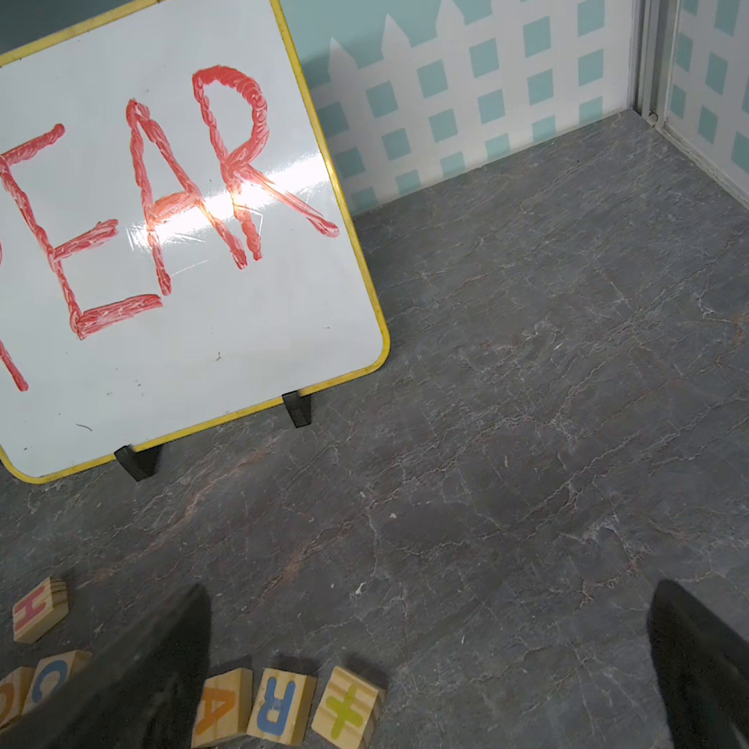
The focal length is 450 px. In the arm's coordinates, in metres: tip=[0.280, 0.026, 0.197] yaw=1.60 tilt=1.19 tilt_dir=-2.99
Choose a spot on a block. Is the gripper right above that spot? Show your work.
Block: at (283, 701)
Going straight down, the gripper lands at: (533, 714)
Offset right in the image: about -0.139 m
Offset up in the image: about 0.005 m
Image right, in the arm's axes = (cos(yaw), sin(yaw)) = (cos(1.60), sin(1.60)) = (-0.029, 1.000)
Image up, in the arm's axes = (-sin(yaw), cos(yaw)) = (-1.000, -0.029)
Move = offset right * image right + offset up * image up = -0.139 * (-0.029, 1.000) + 0.005 * (-1.000, -0.029) = (-0.001, -0.139) m
New position = tip + move = (0.280, 0.026) + (-0.001, -0.139) = (0.279, -0.113) m
Distance to move = sqrt((-0.001)^2 + (-0.139)^2) = 0.139 m
Lined up (within 0.02 m)? 0.139 >= 0.02, so no
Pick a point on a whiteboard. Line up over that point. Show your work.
Whiteboard: at (7, 163)
Going straight down, the gripper lands at: (533, 714)
Offset right in the image: about -0.317 m
Offset up in the image: about 0.289 m
Image right, in the arm's axes = (cos(yaw), sin(yaw)) = (cos(1.60), sin(1.60)) = (-0.029, 1.000)
Image up, in the arm's axes = (-sin(yaw), cos(yaw)) = (-1.000, -0.029)
Move = offset right * image right + offset up * image up = -0.317 * (-0.029, 1.000) + 0.289 * (-1.000, -0.029) = (-0.280, -0.325) m
New position = tip + move = (0.280, 0.026) + (-0.280, -0.325) = (0.000, -0.299) m
Distance to move = sqrt((-0.280)^2 + (-0.325)^2) = 0.429 m
Lined up already (within 0.02 m)? 0.429 >= 0.02, so no
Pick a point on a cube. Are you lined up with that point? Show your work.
Cube: at (43, 607)
Going straight down, the gripper lands at: (533, 714)
Offset right in the image: about -0.352 m
Offset up in the image: about 0.062 m
Image right, in the arm's axes = (cos(yaw), sin(yaw)) = (cos(1.60), sin(1.60)) = (-0.029, 1.000)
Image up, in the arm's axes = (-sin(yaw), cos(yaw)) = (-1.000, -0.029)
Move = offset right * image right + offset up * image up = -0.352 * (-0.029, 1.000) + 0.062 * (-1.000, -0.029) = (-0.052, -0.354) m
New position = tip + move = (0.280, 0.026) + (-0.052, -0.354) = (0.228, -0.328) m
Distance to move = sqrt((-0.052)^2 + (-0.354)^2) = 0.358 m
Lined up (within 0.02 m)? 0.358 >= 0.02, so no
